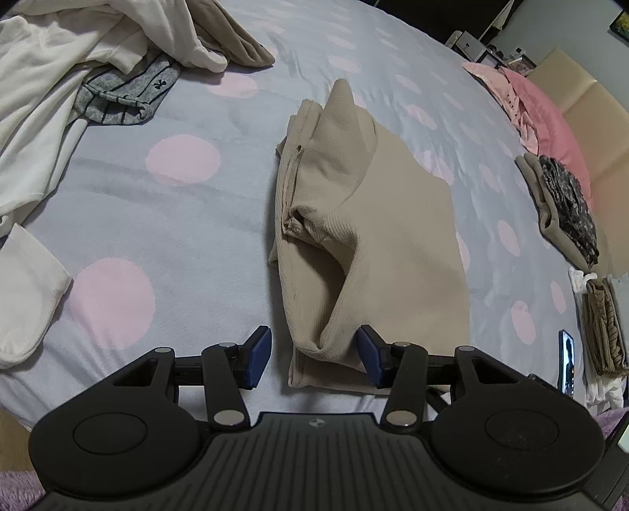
Measured from the camera, point (268, 245) is 23.4 cm away.
From the viewpoint of this photo, point (228, 38) is 27.3 cm away.
In camera coordinates, point (321, 359) has a depth of 15.4 cm.
